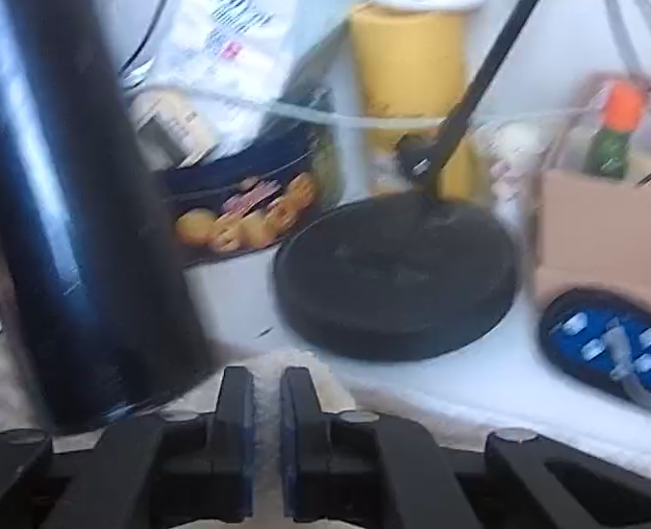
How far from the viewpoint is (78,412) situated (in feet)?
0.64

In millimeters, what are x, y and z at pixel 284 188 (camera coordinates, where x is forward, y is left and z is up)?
(524, 30, 55)

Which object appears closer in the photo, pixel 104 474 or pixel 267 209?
pixel 104 474

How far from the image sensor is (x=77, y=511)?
0.07 metres

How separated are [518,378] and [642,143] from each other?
21.0 centimetres

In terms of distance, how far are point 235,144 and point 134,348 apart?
311mm

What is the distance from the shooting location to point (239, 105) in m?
0.47

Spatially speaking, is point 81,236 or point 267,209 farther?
point 267,209

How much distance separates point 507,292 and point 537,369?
53 mm

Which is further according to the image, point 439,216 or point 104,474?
point 439,216

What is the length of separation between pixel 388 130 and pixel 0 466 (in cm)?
45.1

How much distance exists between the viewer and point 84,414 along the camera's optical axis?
0.19 metres

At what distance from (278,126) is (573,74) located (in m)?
0.23

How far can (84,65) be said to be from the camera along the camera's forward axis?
0.629 ft

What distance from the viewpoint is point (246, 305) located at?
477mm

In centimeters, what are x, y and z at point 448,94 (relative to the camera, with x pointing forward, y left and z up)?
(49.5, -8.9, 11.9)

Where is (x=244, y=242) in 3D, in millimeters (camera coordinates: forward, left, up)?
(526, 59, 16)

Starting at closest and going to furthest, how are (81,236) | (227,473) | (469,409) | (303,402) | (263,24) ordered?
1. (227,473)
2. (303,402)
3. (81,236)
4. (469,409)
5. (263,24)

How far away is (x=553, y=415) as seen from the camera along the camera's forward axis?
0.36m

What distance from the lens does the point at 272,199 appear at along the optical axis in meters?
0.52

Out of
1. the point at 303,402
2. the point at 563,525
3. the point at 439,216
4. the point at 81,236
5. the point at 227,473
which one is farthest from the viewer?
the point at 439,216

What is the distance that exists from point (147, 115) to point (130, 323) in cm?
32.4

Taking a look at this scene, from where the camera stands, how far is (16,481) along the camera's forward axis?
0.08 meters
